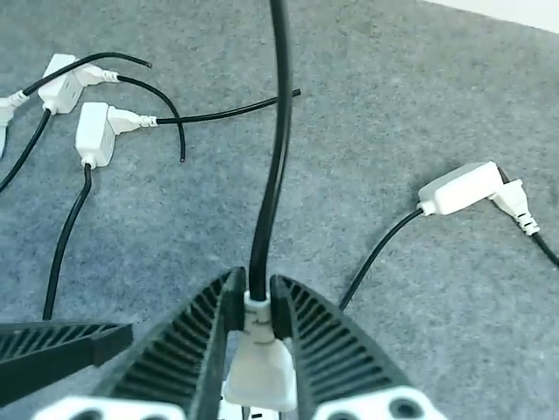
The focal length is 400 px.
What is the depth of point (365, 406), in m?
0.076
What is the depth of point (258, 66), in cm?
40.9
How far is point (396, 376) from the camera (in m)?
0.084
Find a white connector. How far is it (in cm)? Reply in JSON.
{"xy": [101, 122], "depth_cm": 34.9}
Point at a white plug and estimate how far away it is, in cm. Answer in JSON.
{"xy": [474, 181], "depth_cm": 28.8}
